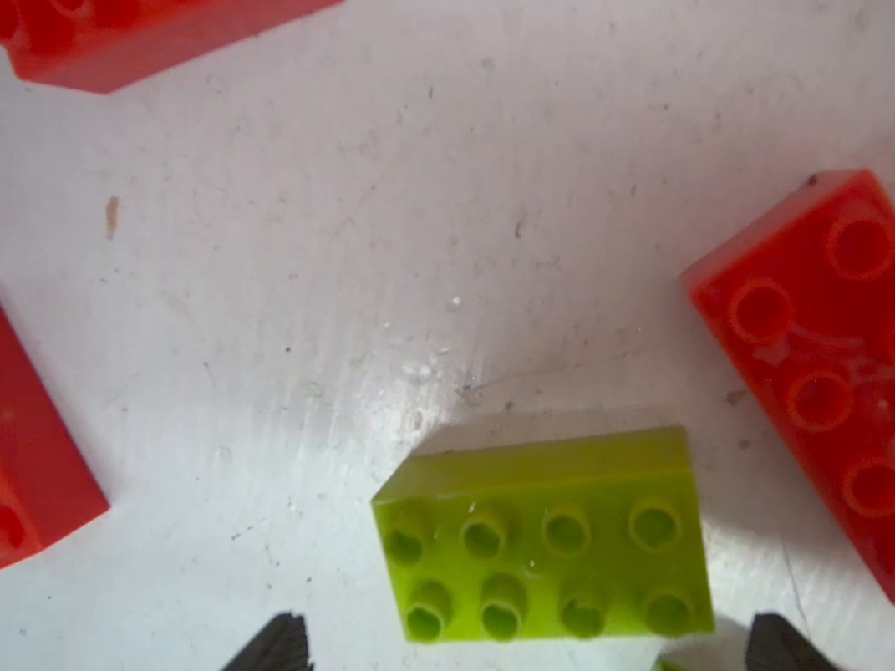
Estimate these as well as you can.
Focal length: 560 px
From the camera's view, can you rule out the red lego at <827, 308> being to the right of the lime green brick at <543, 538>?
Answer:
no
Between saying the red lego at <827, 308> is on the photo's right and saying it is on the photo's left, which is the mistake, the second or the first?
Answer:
the second
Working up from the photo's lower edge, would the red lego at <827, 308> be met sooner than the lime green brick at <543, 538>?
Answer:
no
